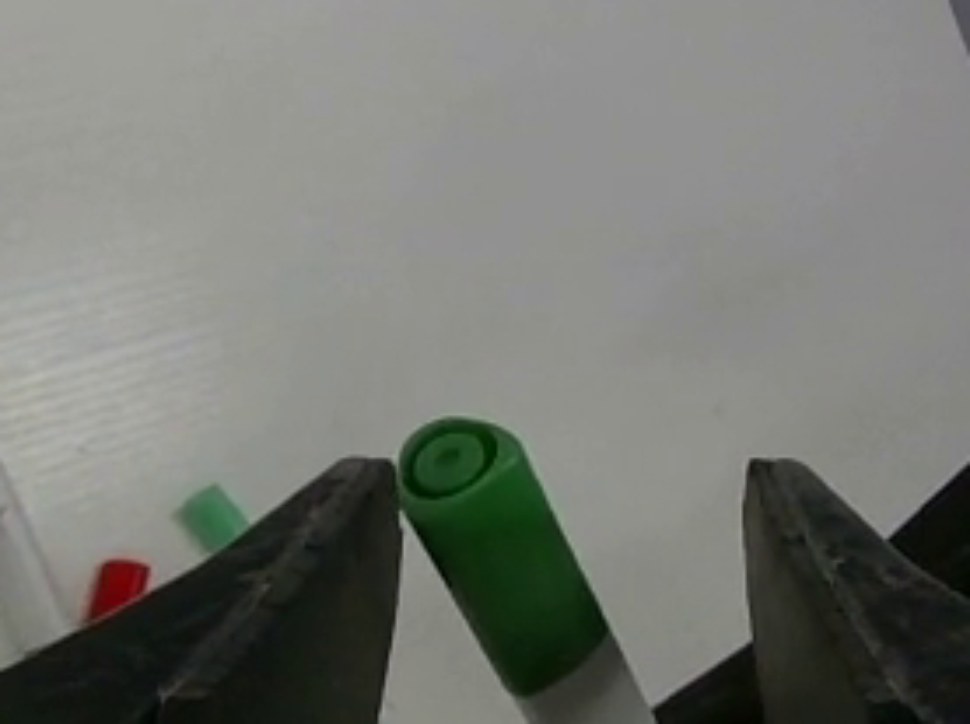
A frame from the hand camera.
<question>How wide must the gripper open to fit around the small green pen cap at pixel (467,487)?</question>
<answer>0.012 meters</answer>
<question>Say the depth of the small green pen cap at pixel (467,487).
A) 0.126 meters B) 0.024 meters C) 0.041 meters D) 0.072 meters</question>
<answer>A)</answer>
